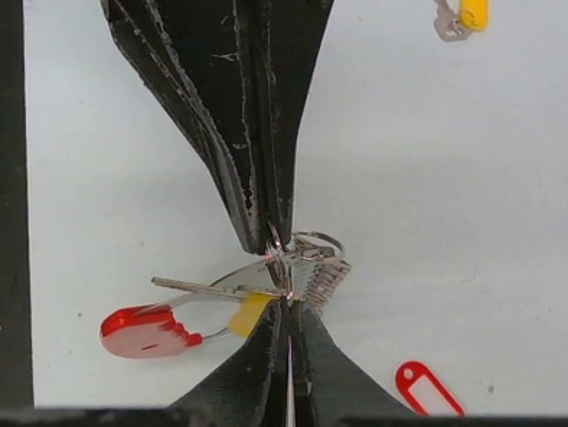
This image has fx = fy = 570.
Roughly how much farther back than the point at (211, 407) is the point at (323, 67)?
29.9 centimetres
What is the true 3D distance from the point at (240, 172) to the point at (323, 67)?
25.2 centimetres
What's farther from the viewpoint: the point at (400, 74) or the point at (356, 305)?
the point at (400, 74)
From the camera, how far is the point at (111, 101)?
33.6 centimetres
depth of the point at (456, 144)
37.8 centimetres
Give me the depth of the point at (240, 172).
14.3 centimetres
